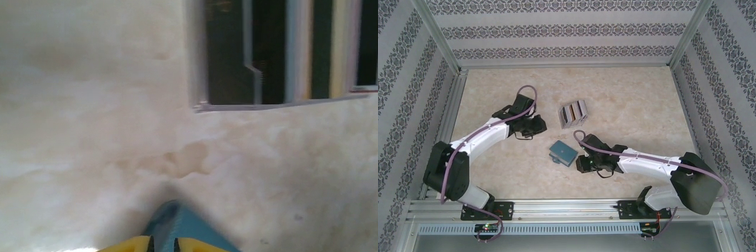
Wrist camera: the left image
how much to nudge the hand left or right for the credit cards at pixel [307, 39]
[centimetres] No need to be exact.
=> 9 centimetres to the right
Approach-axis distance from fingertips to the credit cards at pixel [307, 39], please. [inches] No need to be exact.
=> Roughly 5 inches
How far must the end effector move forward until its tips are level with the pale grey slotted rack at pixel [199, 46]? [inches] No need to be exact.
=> Roughly 6 inches
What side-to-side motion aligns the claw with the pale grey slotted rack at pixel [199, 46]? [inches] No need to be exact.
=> 1 inch to the right
